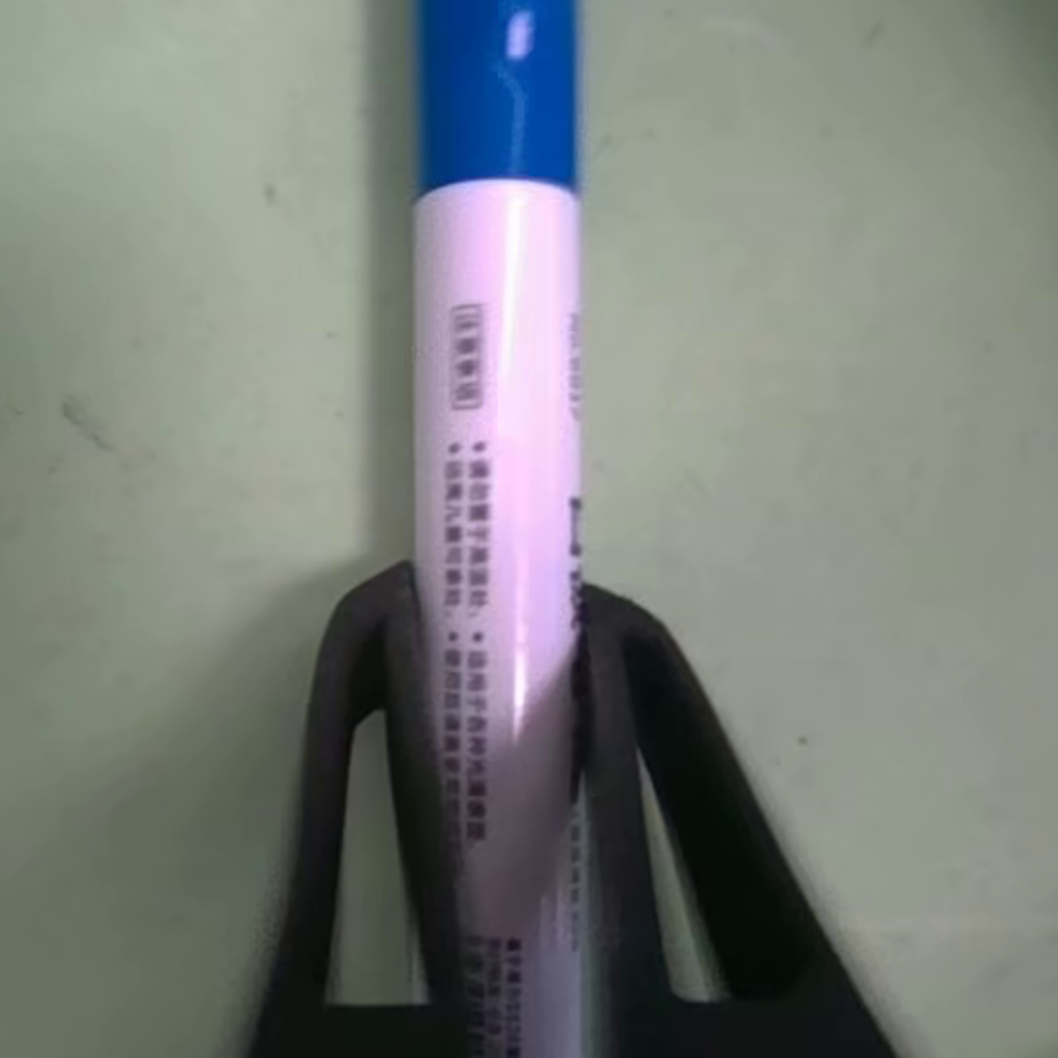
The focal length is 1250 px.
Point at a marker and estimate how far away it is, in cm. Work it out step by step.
Position in the image: (495, 208)
Edges: (419, 590), (578, 589)
Apparent size = √((578 - 419)² + (590 - 589)²) = 159 px
Real size ≈ 1.8 cm
Distance from the camera = focal length · real size / apparent size = 1250 · 1.8 / 159 = 14.2 cm
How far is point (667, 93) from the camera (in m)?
0.124
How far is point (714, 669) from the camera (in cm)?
12.6
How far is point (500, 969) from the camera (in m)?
0.141
